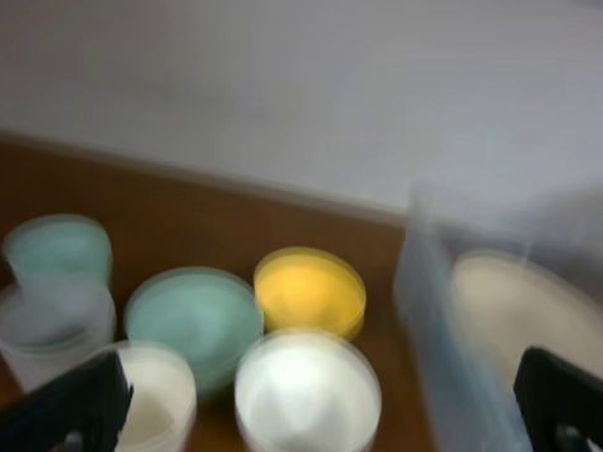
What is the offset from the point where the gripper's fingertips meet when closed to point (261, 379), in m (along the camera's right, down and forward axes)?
(-0.039, 0.100, 0.263)

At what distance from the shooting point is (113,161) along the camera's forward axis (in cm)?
67.0

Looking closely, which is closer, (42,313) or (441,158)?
(42,313)

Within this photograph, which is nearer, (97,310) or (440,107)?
(97,310)

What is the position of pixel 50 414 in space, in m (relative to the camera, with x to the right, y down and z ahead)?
(-0.043, 0.032, 0.072)

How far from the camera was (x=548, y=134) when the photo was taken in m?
0.603

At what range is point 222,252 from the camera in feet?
1.736

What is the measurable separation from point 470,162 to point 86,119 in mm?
614

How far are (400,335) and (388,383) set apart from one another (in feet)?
0.231

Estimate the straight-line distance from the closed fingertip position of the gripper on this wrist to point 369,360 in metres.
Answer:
0.351

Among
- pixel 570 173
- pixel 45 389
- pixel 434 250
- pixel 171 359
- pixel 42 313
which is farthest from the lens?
pixel 570 173

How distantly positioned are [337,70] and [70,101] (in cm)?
41.2

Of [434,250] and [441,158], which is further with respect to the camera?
[441,158]

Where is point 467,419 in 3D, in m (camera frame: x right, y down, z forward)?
(0.131, 0.152, 0.309)

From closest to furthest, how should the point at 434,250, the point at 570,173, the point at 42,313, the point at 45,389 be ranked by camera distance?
the point at 45,389 < the point at 42,313 < the point at 434,250 < the point at 570,173

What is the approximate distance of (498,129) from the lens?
0.606 m

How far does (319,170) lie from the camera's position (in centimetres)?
66.9

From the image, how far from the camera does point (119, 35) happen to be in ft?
1.931

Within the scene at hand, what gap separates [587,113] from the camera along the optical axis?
0.580 metres

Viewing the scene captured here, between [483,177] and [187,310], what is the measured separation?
0.499m

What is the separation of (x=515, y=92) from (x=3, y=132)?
2.624 feet

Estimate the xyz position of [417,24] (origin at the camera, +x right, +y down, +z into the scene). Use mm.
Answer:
(158, -273, 542)

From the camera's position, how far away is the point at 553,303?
1.529 ft

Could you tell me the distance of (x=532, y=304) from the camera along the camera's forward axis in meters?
0.473

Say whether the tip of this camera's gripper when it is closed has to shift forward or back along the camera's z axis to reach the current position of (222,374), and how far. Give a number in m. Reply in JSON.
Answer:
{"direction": "forward", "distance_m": 0.238}

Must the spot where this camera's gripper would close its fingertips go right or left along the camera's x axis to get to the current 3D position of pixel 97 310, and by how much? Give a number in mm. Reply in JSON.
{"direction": "left", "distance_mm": 168}

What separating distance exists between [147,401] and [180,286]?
0.405 ft
